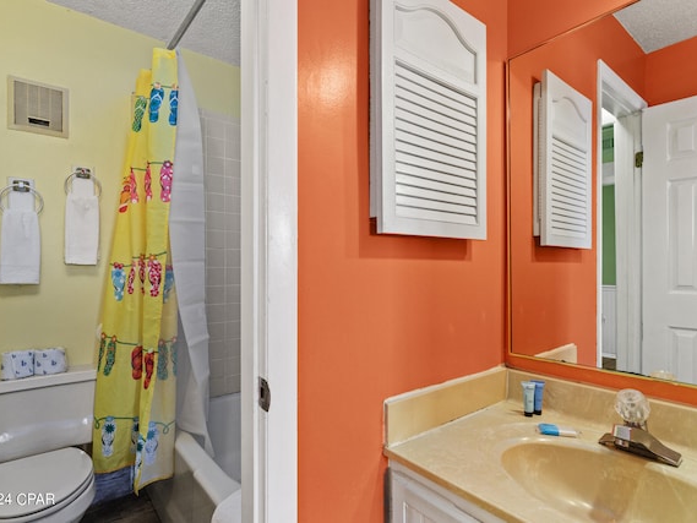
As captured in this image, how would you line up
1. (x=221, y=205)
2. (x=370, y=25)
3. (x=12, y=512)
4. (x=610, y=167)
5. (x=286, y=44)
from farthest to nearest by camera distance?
(x=221, y=205) > (x=12, y=512) > (x=610, y=167) > (x=370, y=25) > (x=286, y=44)

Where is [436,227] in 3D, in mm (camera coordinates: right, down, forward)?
(224, -87, 966)

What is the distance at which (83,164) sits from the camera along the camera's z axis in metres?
1.95

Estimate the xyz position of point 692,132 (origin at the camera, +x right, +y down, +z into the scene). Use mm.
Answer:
(823, -307, 895)

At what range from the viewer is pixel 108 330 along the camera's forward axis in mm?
1773

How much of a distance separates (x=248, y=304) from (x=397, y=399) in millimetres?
427

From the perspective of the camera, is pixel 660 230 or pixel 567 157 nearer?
pixel 660 230

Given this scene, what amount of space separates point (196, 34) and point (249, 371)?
6.53 feet

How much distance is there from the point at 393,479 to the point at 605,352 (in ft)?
2.17

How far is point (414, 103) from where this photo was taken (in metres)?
0.92

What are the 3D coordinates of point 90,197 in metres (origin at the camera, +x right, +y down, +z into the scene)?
(-1.28, -0.32, 1.94)

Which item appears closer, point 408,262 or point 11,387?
point 408,262

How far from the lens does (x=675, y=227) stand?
911mm

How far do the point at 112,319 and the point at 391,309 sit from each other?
1.46 m

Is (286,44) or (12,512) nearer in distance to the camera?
(286,44)

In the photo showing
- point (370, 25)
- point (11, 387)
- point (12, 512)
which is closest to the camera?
point (370, 25)

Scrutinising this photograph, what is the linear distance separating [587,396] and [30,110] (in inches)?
98.5

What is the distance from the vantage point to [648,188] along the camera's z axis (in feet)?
3.17

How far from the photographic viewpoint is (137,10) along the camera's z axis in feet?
6.10

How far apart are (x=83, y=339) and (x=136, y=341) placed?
0.46 m

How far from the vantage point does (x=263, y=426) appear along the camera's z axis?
733 millimetres

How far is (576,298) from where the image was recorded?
1.14m

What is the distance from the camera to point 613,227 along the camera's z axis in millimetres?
1030
